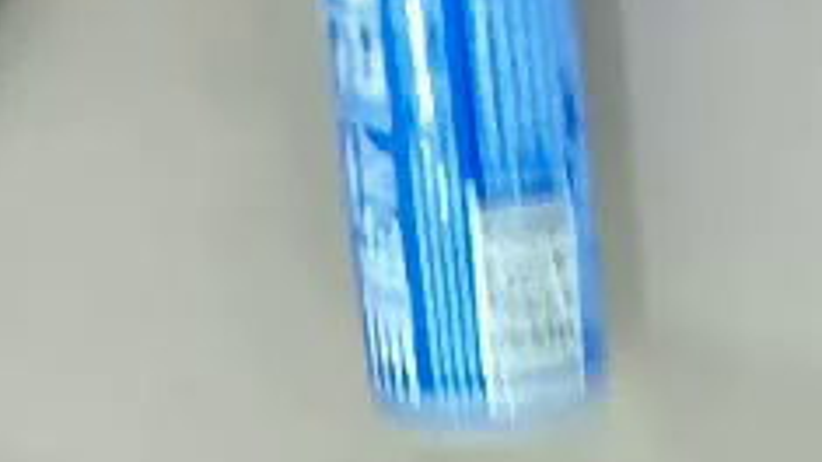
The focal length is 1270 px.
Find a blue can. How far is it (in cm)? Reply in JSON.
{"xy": [456, 103], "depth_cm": 23.7}
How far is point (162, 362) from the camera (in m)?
0.351
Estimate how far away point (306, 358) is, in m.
0.328
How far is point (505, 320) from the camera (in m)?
0.246
